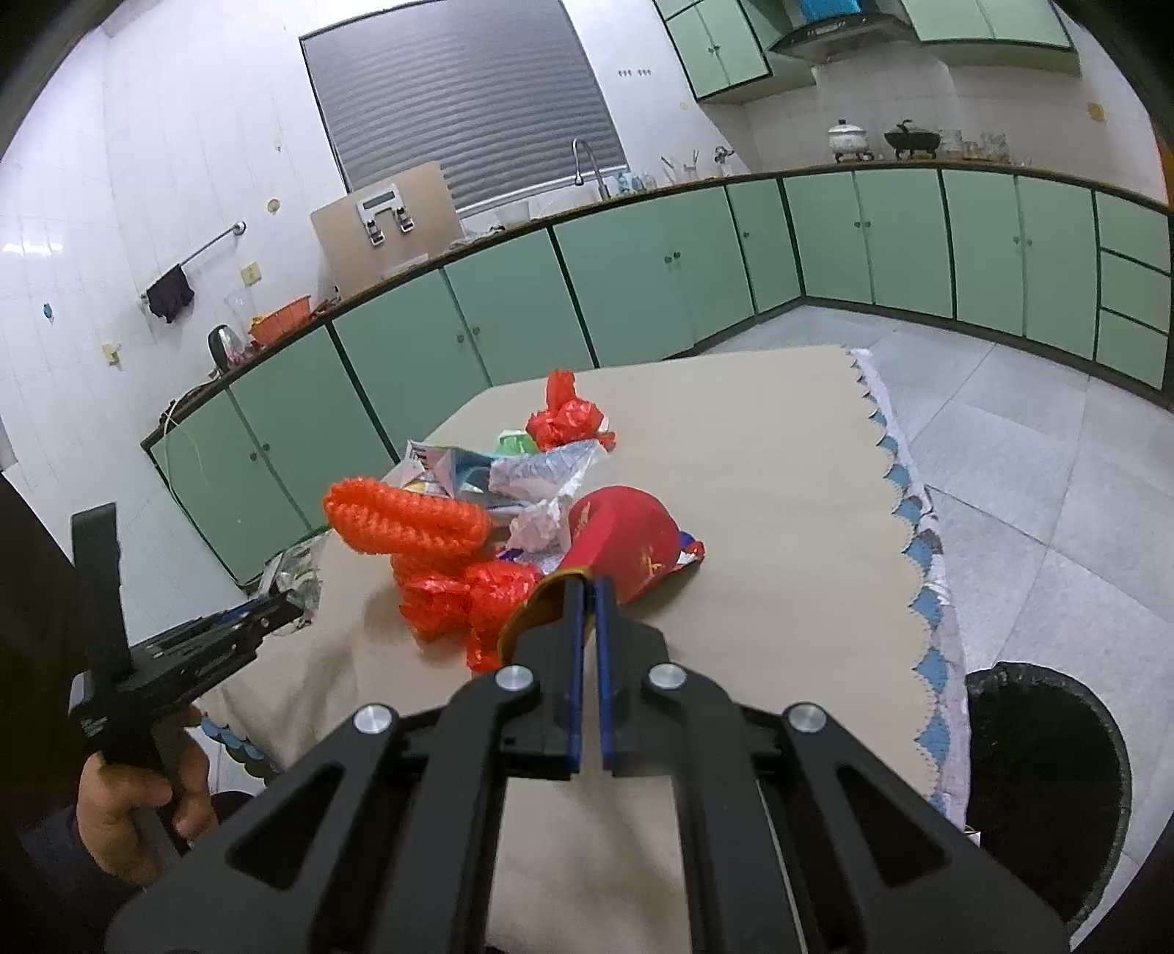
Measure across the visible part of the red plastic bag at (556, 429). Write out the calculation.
Physical size ≈ 6.1 cm
Opposite edges: (537, 444), (592, 403)
Size in the image = √((592 − 537)² + (444 − 403)²) = 69 px
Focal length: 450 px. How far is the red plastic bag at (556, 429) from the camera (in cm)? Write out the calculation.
Distance from the camera = focal length × physical size / size in the image = 450 × 6.1 / 69 = 39.8 cm
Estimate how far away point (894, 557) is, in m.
0.204
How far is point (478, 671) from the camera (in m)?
0.232
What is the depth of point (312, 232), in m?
1.439
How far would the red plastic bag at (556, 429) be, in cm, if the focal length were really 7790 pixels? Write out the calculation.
Distance from the camera = focal length × physical size / size in the image = 7790 × 6.1 / 69 = 688.7 cm
